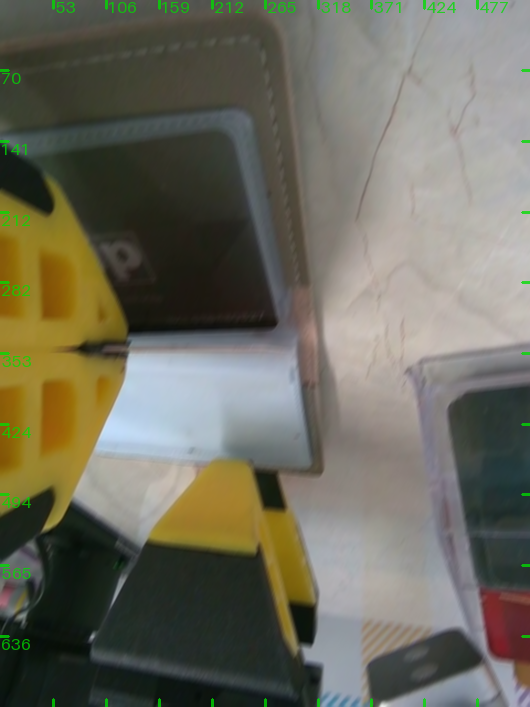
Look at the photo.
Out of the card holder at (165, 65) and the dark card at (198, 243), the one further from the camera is the dark card.
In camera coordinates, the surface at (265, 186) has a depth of 9.3 centimetres.
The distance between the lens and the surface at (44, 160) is 9.3 centimetres.
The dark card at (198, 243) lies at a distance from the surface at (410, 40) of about 5.8 centimetres.
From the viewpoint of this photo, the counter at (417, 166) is 8.7 centimetres away.
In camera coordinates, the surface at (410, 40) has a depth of 7.1 centimetres.
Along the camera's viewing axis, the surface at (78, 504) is 31.1 centimetres out.
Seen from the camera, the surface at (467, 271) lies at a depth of 10.5 centimetres.
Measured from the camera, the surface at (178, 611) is 12.4 centimetres away.
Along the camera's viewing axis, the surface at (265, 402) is 14.5 centimetres out.
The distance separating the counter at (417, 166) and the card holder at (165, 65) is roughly 5.2 centimetres.
